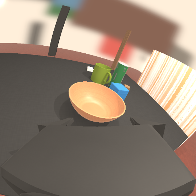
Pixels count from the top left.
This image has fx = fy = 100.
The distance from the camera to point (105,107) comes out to 32.5 centimetres.
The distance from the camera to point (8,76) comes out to 28.2 centimetres.
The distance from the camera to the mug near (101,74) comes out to 45.1 centimetres.
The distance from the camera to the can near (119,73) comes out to 43.1 centimetres.
